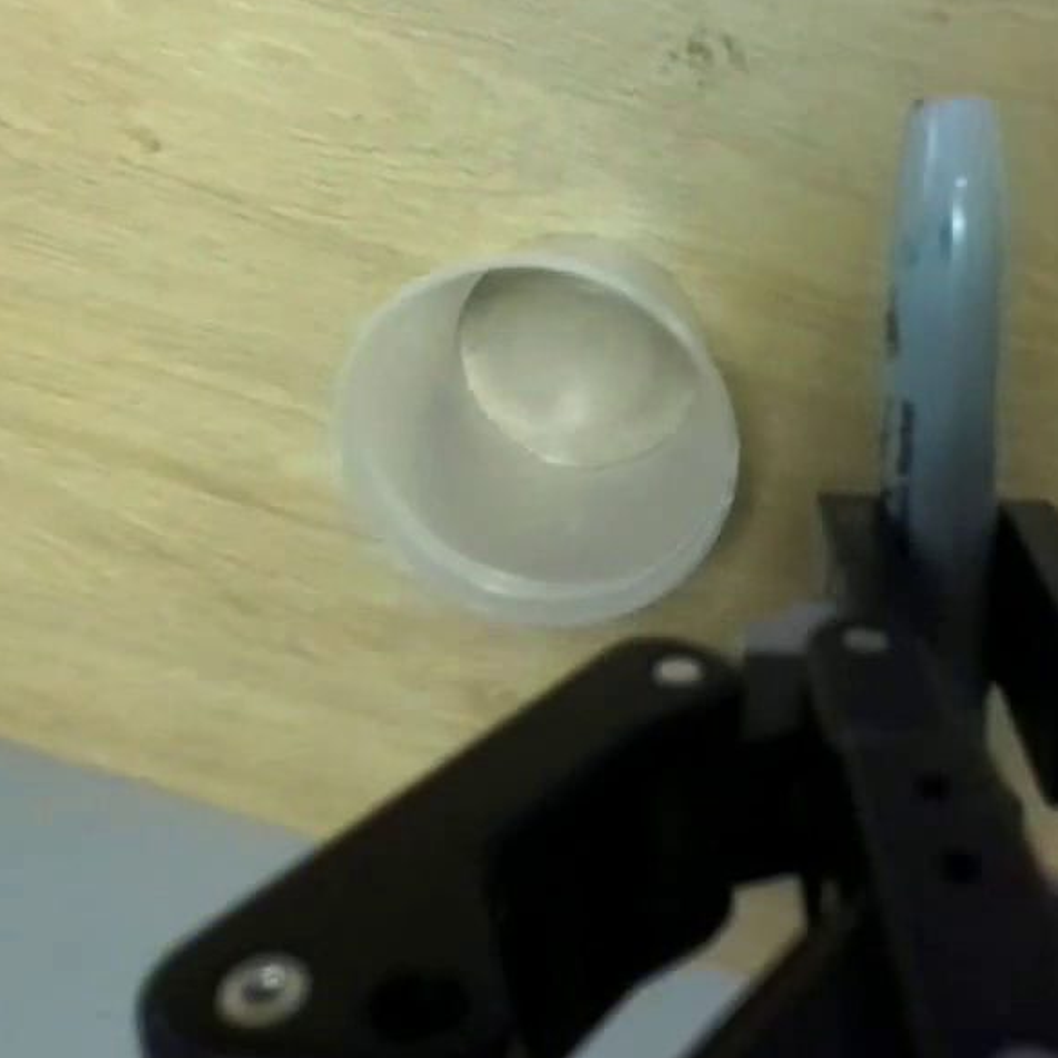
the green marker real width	0.5 inches.
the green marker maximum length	2.3 inches.
